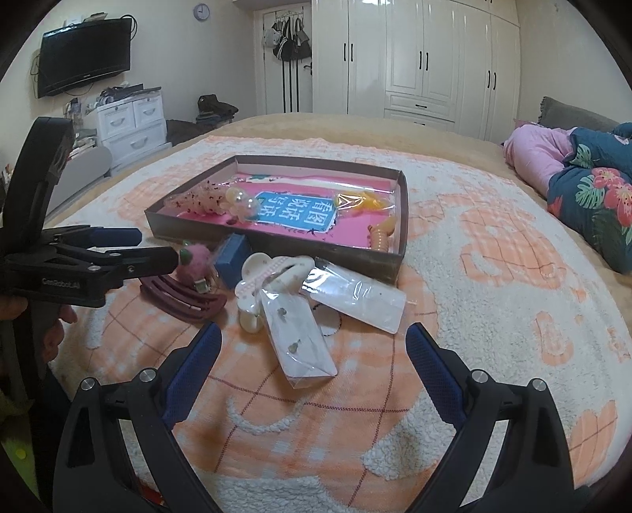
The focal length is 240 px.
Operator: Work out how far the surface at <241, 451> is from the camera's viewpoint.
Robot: 0.097 m
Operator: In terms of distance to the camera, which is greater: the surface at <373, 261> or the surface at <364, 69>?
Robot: the surface at <364, 69>
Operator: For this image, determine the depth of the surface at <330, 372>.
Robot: 0.131 m
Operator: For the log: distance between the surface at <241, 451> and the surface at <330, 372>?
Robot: 0.070 m
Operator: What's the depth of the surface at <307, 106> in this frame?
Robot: 2.789 m
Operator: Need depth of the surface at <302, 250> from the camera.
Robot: 0.203 m
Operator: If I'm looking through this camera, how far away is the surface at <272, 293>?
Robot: 0.155 m
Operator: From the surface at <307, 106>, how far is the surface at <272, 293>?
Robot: 3.353 m
